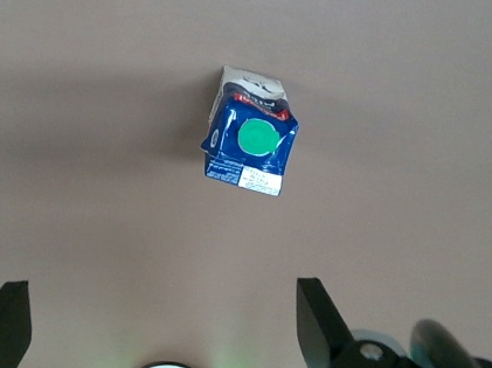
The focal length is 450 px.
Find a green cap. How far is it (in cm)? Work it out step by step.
Position in the image: (256, 137)
Edges: (237, 137), (279, 137)
Span in the image = 279 − 237 = 42 px
True span ≈ 3.7 cm
Distance from the camera = focal length × true span / span in the image = 450 × 3.7 / 42 = 39.6 cm
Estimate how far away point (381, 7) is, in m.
0.565
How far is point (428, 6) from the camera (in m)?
0.563
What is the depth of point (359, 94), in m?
0.592
